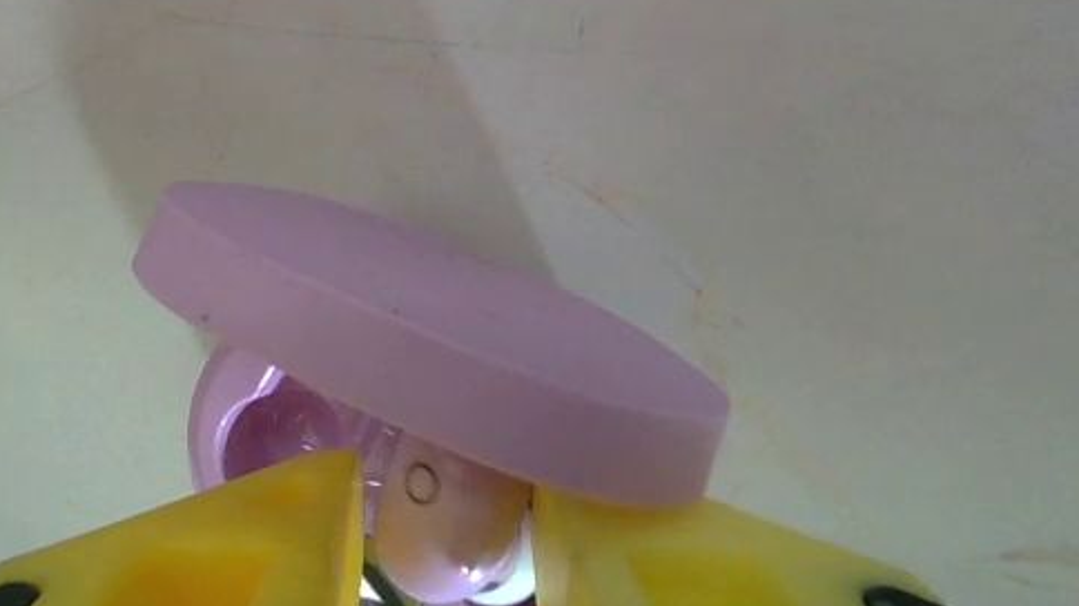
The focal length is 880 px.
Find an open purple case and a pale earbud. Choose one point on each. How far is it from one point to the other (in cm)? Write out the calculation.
Open purple case: pixel (464, 408), depth: about 6.5 cm
Pale earbud: pixel (438, 524), depth: about 8.3 cm
Difference in the image plane: about 1.6 cm
Depth difference = 8.3 - 6.5 = 1.8 cm
Total distance = sqrt(difference in the image plane^2 + depth difference^2) = sqrt(1.6^2 + 1.8^2) = 2.4 cm
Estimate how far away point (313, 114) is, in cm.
12.7
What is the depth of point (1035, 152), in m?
0.101
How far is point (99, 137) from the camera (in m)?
0.138
